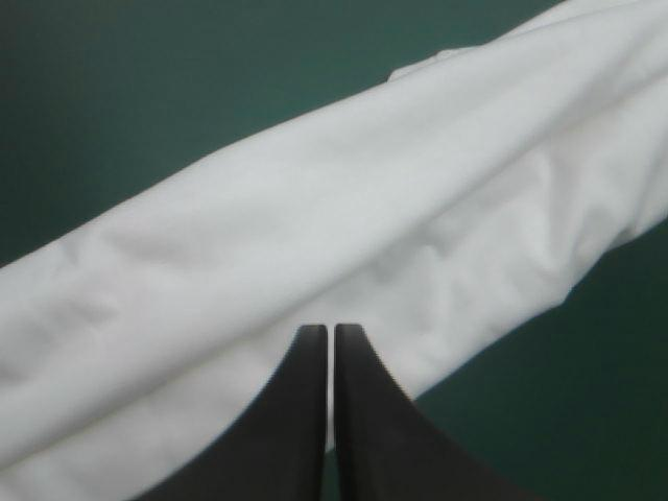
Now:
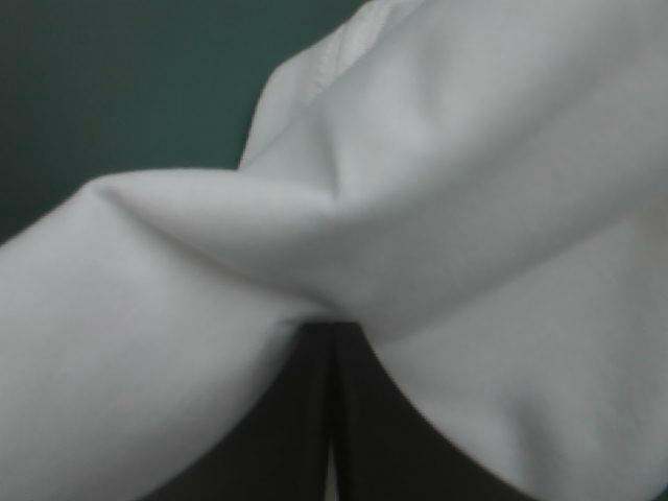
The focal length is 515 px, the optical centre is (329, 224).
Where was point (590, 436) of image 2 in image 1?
[549, 253]
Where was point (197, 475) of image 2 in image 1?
on the gripper
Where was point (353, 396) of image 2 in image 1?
on the gripper
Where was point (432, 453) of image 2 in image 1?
on the gripper
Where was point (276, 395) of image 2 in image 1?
on the gripper
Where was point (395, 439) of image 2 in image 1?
on the gripper
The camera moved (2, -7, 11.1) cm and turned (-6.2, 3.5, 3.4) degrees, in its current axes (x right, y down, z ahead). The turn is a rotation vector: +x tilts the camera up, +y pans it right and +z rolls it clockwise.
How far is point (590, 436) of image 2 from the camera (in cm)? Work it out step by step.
Match in image 1: (549, 253)
Lens distortion: small
Corrected for the turn = (549, 253) rotated by (6.2, -3.5, -3.4) degrees = (513, 185)
Shift in y = 185 - 436 = -251 px
Pixels from centre = 185 - 224 = -39 px
Depth = (focal length · move down - pixels from centre · move ahead) / shift = (515 · (-7) - (-39) · 11.1) / (-251) = (-3605 - (-432.9)) / (-251) = -3172.1 / (-251) = 12.6 cm
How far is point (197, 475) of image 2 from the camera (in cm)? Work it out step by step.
Match in image 1: it moves with the camera, so can't triangulate
Depth ≈ 6.3 cm
